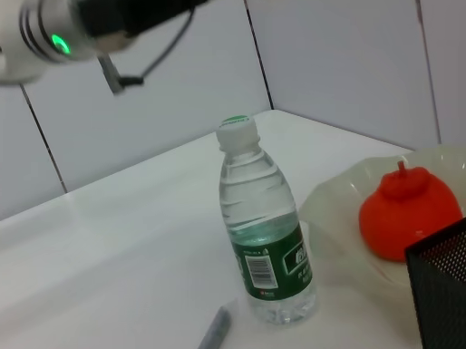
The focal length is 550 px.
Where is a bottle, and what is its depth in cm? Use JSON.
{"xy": [262, 239], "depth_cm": 43.6}
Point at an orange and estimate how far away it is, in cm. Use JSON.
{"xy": [411, 212], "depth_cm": 48.1}
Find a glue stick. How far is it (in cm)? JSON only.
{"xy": [211, 339], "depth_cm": 45.7}
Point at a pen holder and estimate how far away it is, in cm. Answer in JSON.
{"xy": [441, 294], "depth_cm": 31.2}
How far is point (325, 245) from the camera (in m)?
0.477
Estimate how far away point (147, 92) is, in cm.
94.2
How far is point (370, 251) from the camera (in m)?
0.513
